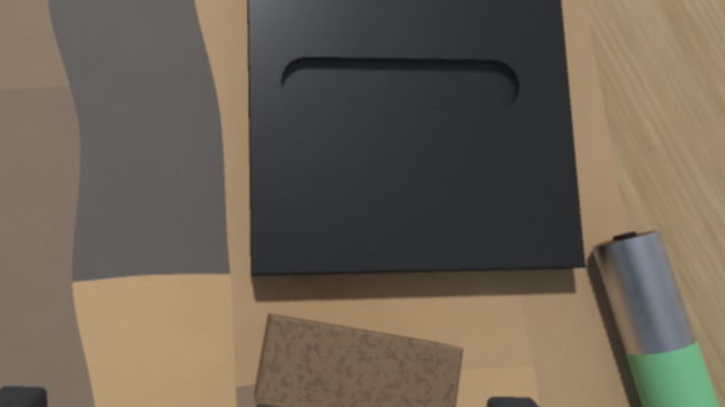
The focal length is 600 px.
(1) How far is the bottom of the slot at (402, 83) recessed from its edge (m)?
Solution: 0.004 metres
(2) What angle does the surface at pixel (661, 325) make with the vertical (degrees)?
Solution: 68 deg
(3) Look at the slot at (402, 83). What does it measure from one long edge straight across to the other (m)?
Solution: 0.018 metres
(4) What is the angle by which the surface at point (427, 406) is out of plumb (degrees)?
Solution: 90 deg
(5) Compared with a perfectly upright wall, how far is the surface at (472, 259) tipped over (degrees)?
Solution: 90 deg
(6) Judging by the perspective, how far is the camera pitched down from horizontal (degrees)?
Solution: 76 deg
